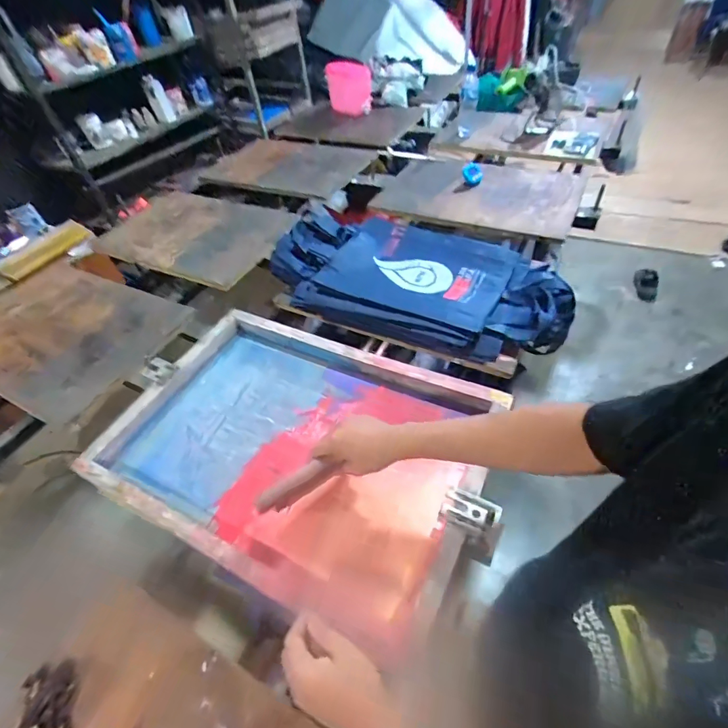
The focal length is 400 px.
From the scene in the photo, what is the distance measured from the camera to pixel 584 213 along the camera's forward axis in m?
1.228

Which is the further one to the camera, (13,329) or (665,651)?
(13,329)

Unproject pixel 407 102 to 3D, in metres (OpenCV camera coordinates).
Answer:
(0.219, -1.294, 2.008)

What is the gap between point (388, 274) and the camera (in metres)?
0.963

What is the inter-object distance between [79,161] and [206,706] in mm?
2600

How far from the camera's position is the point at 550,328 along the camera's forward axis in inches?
33.54

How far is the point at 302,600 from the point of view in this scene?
0.548 m

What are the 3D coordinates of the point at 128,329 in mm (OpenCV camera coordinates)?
(-606, -89, 1040)

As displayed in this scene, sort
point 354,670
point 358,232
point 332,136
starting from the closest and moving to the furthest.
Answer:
point 354,670 → point 358,232 → point 332,136

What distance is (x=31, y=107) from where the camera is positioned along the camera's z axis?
1.939 metres

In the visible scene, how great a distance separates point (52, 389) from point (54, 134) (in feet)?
6.021

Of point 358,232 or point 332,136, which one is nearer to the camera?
point 358,232

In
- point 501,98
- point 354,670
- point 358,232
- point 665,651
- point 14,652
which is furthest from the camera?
point 501,98

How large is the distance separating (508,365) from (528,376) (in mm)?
1057

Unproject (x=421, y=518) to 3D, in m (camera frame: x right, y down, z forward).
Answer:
(0.092, 0.246, 0.640)

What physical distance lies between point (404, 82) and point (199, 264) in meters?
1.638

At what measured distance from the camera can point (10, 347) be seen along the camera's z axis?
1028mm

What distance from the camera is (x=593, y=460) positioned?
437 millimetres

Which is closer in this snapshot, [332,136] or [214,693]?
[214,693]

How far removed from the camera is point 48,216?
2.154 m

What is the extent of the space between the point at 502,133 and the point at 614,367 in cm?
117.0

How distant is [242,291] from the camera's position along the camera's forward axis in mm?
1226

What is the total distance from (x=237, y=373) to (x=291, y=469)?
0.259 metres
